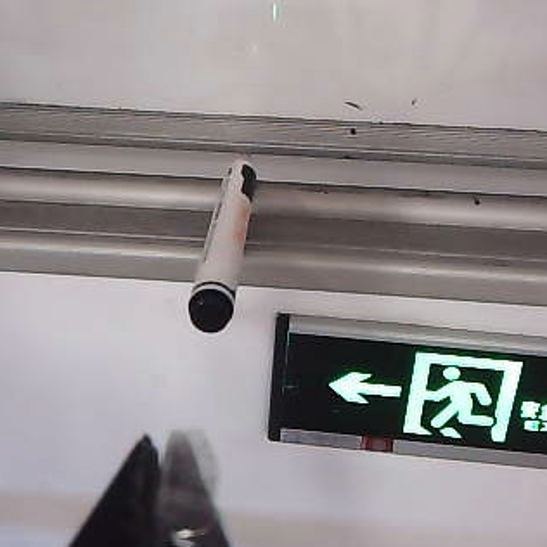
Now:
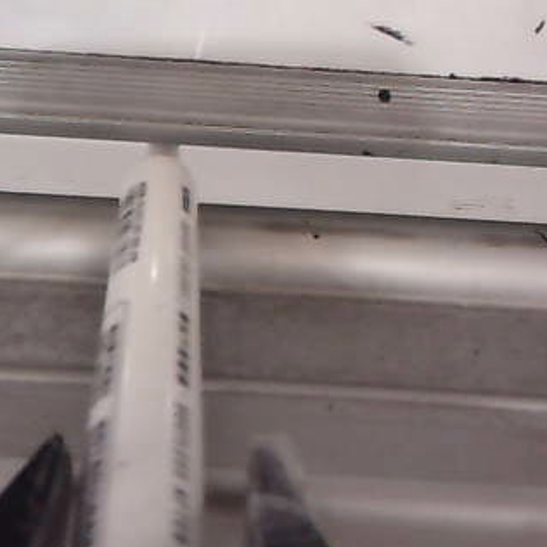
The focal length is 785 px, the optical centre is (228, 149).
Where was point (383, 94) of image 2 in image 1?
[352, 130]
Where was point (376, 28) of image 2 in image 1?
[346, 102]
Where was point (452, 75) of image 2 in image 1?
[379, 122]
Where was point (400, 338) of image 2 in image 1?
[357, 231]
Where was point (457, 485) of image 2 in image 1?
[369, 268]
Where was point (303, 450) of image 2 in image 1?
[312, 258]
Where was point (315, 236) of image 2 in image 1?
[323, 194]
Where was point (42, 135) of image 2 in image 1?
[204, 150]
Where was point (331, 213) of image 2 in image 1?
[331, 185]
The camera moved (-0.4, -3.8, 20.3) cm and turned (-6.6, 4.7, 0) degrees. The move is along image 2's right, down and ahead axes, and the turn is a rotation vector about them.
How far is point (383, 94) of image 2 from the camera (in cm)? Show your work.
Match in image 1: (352, 130)
Lens distortion: small
With the camera's turn undone = (352, 130) rotated by (6.6, -4.7, 0) degrees = (287, 39)
Parallax in x = 287 - 383 = -96 px
Pixels from centre = 287 - 228 = 59 px
Depth = (focal length * move right - pixels from centre * move ahead) / parallax = (785 * (-0.4) - 59 * 20.3) / (-96) = (-314 - 1197.7) / (-96) = -1511.7 / (-96) = 15.7 cm
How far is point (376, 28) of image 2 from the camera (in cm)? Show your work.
Match in image 1: (346, 102)
Lens distortion: small
With the camera's turn undone = (346, 102) rotated by (6.6, -4.7, 0) degrees = (282, 11)
Parallax in x = 282 - 376 = -94 px
Pixels from centre = 282 - 228 = 54 px
Depth = (focal length * move right - pixels from centre * move ahead) / parallax = (785 * (-0.4) - 54 * 20.3) / (-94) = (-314 - 1096.2) / (-94) = -1410.2 / (-94) = 15.0 cm
